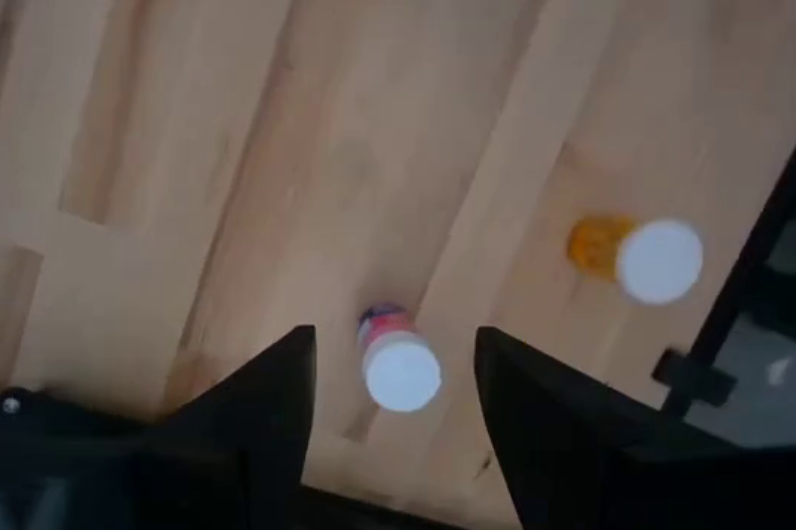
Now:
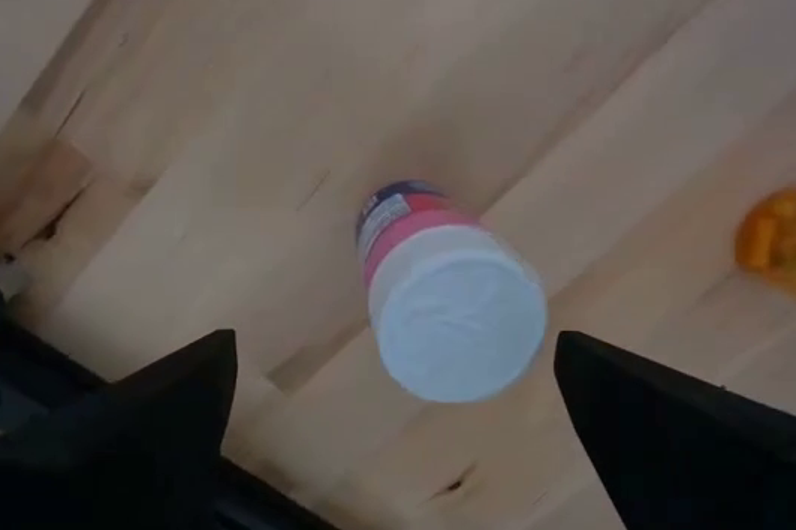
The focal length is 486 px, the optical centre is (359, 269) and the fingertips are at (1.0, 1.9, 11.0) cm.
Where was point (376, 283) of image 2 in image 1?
[366, 368]
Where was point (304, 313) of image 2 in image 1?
[350, 391]
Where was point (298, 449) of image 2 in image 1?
[380, 474]
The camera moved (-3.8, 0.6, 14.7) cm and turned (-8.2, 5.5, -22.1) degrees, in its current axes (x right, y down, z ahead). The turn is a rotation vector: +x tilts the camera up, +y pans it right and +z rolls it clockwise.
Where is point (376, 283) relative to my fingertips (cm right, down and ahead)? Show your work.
Match in image 1: (366, 368)
Lens distortion: small
Without the rotation = (366, 368) rotated by (8.2, -5.5, 22.1) degrees = (296, 286)
Disparity in x = 296 - 376 = -80 px
Pixels from centre = 296 - 359 = -63 px
Depth = (focal length · move right - pixels from centre · move ahead) / disparity = (486 · (-3.8) - (-63) · 14.7) / (-80) = (-1846.8 - (-926.1)) / (-80) = -920.7 / (-80) = 11.5 cm
Right of the camera = (x - centre x) · depth / focal length = (376 - 359) · 11.5 / 486 = 0.4 cm
Down from the camera = (y - centre y) · depth / focal length = (283 - 269) · 11.5 / 486 = 0.3 cm
From the fingertips = (right, down, depth) - fingertips = (0.4, 0.3, 11.5) - (1.0, 1.9, 11.0) = (-0.6, -1.6, 0.5) cm
Would the fingertips close on that exact spot? maybe
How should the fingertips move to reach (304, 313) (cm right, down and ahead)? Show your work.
Match in image 1: (350, 391)
Lens distortion: small
Without the rotation = (350, 391) rotated by (8.2, -5.5, 22.1) degrees = (273, 301)
Disparity in x = 273 - 304 = -31 px
Pixels from centre = 273 - 359 = -86 px
Depth = (focal length · move right - pixels from centre · move ahead) / disparity = (486 · (-3.8) - (-86) · 14.7) / (-31) = (-1846.8 - (-1264.2)) / (-31) = -582.6 / (-31) = 18.8 cm
Right of the camera = (x - centre x) · depth / focal length = (304 - 359) · 18.8 / 486 = -2.1 cm
Down from the camera = (y - centre y) · depth / focal length = (313 - 269) · 18.8 / 486 = 1.7 cm
From the fingertips = (right, down, depth) - fingertips = (-2.1, 1.7, 18.8) - (1.0, 1.9, 11.0) = (-3.1, -0.2, 7.8) cm
Would the fingertips close on that exact spot? no
